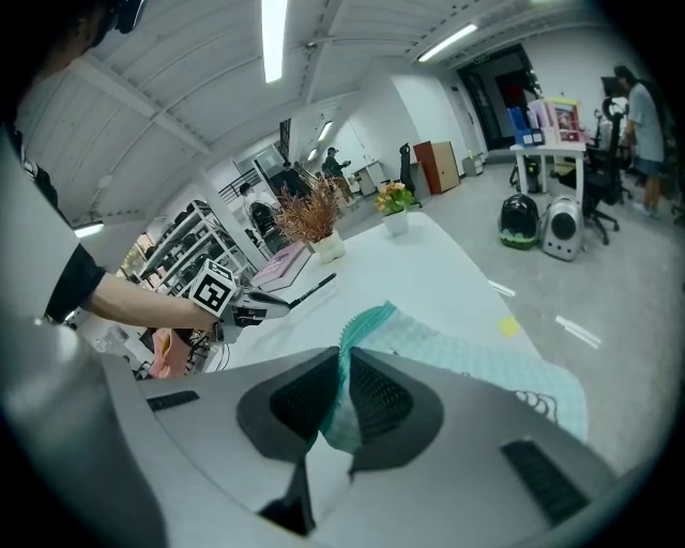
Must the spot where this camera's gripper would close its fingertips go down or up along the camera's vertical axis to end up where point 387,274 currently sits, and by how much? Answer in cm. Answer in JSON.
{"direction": "up", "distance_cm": 4.3}

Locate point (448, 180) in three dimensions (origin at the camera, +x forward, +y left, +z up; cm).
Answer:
(244.7, -190.8, 165.1)

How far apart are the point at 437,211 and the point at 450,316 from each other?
7.918ft

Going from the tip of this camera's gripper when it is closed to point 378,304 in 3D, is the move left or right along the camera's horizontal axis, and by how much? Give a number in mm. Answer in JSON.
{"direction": "right", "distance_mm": 66}

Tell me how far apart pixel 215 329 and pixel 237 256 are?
283.1cm

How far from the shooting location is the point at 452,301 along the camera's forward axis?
0.211 meters

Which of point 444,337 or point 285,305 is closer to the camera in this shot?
point 444,337

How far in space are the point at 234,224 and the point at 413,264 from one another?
3.259m

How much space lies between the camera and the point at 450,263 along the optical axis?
0.269 metres

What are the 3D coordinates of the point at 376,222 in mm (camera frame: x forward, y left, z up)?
(2902, -574, 890)

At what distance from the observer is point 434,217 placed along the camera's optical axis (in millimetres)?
1994

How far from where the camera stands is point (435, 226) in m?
0.398

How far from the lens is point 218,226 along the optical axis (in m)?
2.398

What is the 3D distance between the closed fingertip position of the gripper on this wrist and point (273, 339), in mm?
302

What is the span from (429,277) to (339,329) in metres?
0.185

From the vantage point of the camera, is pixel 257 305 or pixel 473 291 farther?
pixel 257 305

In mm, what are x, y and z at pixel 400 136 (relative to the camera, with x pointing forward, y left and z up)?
(2454, -1052, 2532)

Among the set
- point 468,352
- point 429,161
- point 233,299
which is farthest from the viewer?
point 429,161

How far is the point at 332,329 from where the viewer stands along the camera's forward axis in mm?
286

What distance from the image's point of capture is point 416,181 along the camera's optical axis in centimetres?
255.7

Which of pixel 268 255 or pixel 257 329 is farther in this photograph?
pixel 268 255

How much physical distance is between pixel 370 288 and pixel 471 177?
3.953 m

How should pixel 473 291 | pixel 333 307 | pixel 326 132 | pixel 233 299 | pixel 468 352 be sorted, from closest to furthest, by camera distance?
pixel 468 352, pixel 473 291, pixel 233 299, pixel 333 307, pixel 326 132

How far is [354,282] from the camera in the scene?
376 mm

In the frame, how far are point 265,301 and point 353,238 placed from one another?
1.293ft

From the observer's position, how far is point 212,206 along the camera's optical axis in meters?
2.292

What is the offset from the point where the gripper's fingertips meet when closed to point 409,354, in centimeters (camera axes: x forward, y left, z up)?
(5.1, -7.7, -4.0)
